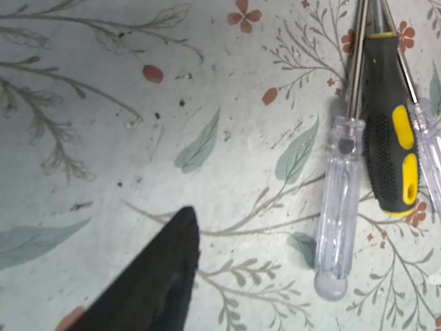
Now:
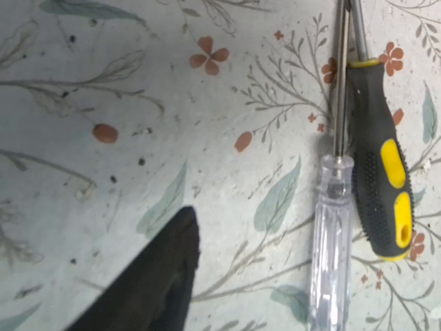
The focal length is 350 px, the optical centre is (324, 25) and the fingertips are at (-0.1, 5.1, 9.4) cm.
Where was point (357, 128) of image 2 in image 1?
[371, 94]
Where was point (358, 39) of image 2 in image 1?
[375, 14]
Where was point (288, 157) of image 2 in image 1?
[308, 115]
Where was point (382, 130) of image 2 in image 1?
[394, 97]
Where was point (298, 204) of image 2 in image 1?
[314, 160]
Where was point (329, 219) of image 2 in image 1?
[340, 174]
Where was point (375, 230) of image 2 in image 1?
[383, 186]
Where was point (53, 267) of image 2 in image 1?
[103, 187]
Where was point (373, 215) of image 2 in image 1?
[382, 173]
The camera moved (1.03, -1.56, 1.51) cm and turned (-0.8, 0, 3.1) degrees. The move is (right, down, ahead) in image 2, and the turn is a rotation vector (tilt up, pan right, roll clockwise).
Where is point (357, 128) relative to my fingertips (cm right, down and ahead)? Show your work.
Same point in image 1: (371, 94)
Lens distortion: small
Without the rotation = (371, 94) rotated by (0.8, 0, -3.1) degrees = (374, 86)
Disparity in y = 86 - 128 = -42 px
Pixels from centre = 86 - 25 = 61 px
Depth = (focal length * move down - pixels from centre * move ahead) / disparity = (350 * (-1.56) - 61 * 1.51) / (-42) = (-546 - 92.11) / (-42) = -638.11 / (-42) = 15.2 cm
Right of the camera: about 1.4 cm
Down from the camera: about 4.2 cm
Offset = (right, down, depth) - fingertips = (1.4, 4.2, 15.2) - (-0.1, 5.1, 9.4) = (1.5, -0.9, 5.8) cm
Between the fingers? no
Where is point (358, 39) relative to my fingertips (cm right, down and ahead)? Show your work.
Same point in image 1: (375, 14)
Lens distortion: small, but non-square pixels can throw off triangulation
Depth: about 16.6 cm
Right of the camera = (x - centre x) * depth / focal length = (358 - 324) * 16.6 / 350 = 1.6 cm
Down from the camera = (y - centre y) * depth / focal length = (39 - 25) * 16.6 / 350 = 0.7 cm
Offset = (right, down, depth) - fingertips = (1.6, 0.7, 16.6) - (-0.1, 5.1, 9.4) = (1.7, -4.4, 7.2) cm
Between the fingers? no
